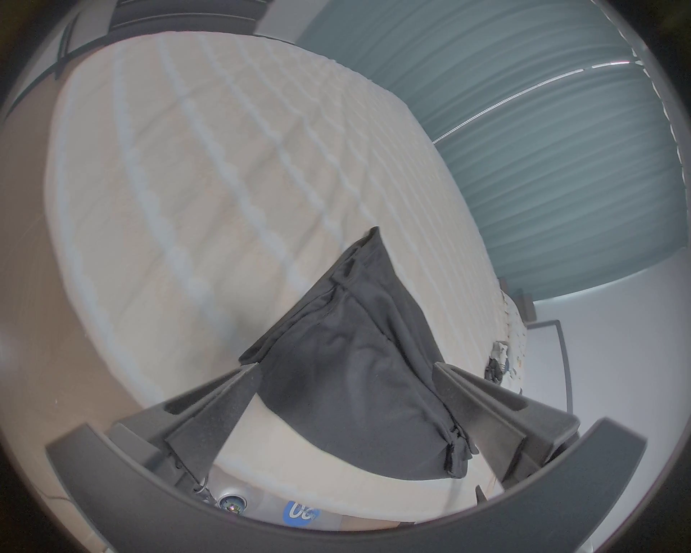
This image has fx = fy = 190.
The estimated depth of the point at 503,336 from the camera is 86.0 cm.
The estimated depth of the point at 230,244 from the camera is 13.6 cm.
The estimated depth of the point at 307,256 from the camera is 18.3 cm.
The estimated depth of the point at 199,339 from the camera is 10.6 cm.
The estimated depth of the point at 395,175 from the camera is 37.4 cm.
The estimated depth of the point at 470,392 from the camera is 5.8 cm.
